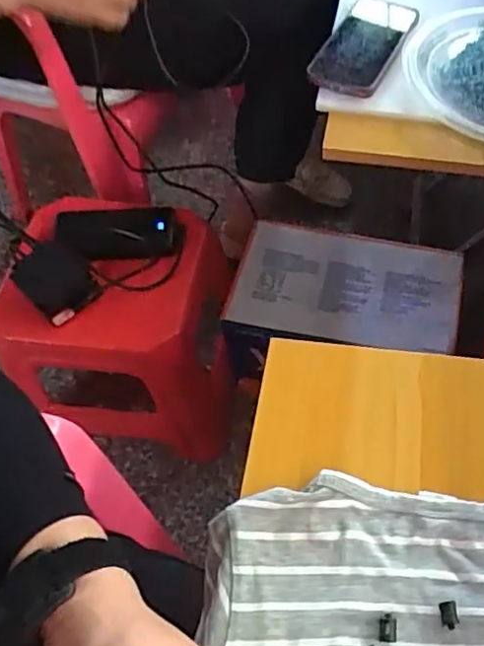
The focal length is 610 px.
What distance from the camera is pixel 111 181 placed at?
1.027 m

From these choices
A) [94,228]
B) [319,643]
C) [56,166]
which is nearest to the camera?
[319,643]

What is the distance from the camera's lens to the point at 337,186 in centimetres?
124.1

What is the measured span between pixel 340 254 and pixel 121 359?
362 mm

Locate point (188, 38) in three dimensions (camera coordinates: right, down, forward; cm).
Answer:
(-6.1, -37.0, 84.5)

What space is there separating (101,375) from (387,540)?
57.6cm

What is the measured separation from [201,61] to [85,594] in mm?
762

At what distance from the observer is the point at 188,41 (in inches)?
33.45

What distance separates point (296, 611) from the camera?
334 millimetres

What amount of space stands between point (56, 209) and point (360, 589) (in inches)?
29.18

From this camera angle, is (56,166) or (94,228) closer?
(94,228)

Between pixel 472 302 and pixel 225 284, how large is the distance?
0.416 m

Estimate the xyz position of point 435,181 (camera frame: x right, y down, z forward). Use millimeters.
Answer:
(394, -283, 1190)

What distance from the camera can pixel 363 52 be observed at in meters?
0.663

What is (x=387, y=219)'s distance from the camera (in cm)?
124.8

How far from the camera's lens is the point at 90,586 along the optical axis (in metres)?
0.292

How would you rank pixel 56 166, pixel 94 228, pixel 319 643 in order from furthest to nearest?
pixel 56 166 → pixel 94 228 → pixel 319 643

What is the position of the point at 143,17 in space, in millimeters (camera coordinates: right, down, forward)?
(-108, -359, 772)

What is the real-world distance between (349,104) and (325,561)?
48.2 cm

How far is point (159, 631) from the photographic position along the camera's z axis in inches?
10.84

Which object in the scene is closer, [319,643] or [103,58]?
[319,643]

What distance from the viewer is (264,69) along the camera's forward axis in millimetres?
847
